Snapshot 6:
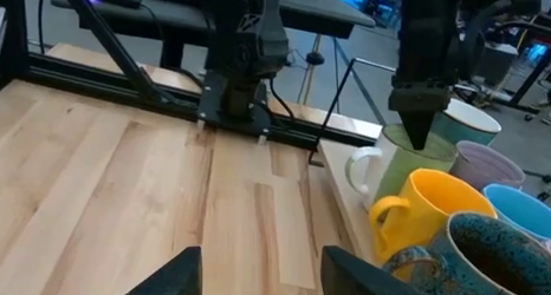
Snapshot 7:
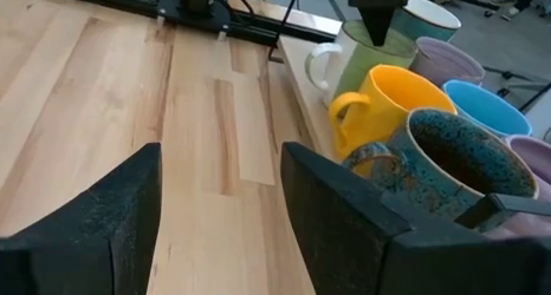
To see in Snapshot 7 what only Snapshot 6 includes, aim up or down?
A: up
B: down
A: up
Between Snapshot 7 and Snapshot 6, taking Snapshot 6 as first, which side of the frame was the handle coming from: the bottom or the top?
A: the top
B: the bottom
B: the bottom
